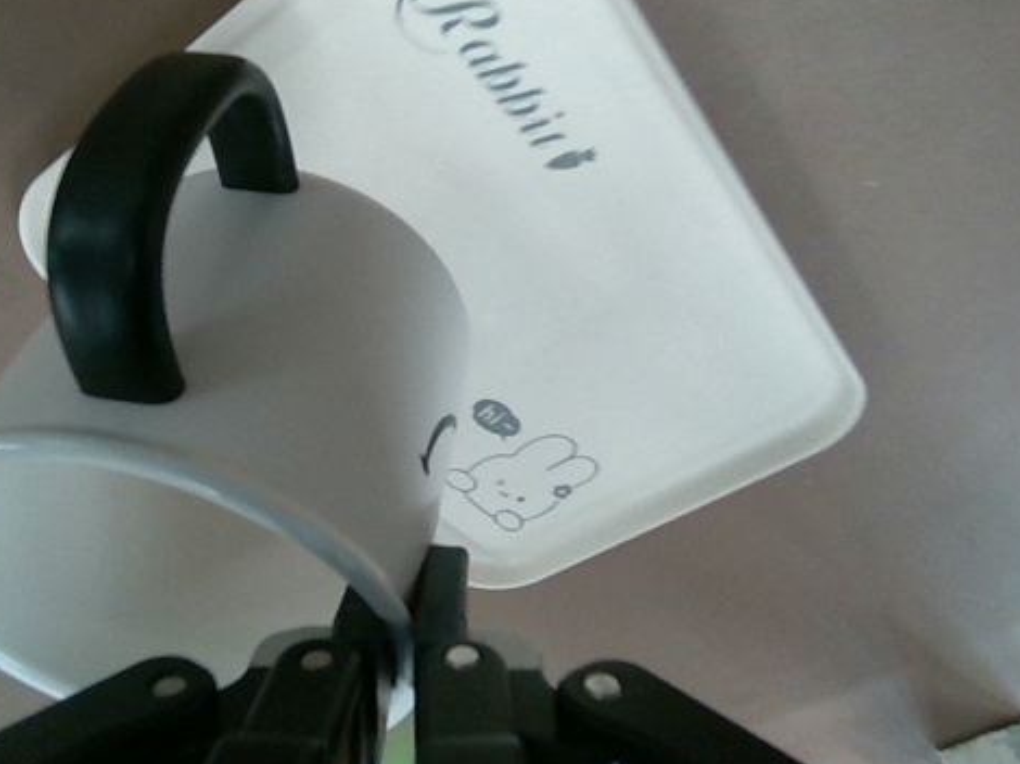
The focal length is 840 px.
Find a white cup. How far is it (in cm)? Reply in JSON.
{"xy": [255, 465], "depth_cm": 11.5}
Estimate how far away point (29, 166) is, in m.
0.288
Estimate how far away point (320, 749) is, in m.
0.094
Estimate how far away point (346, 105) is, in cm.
27.9
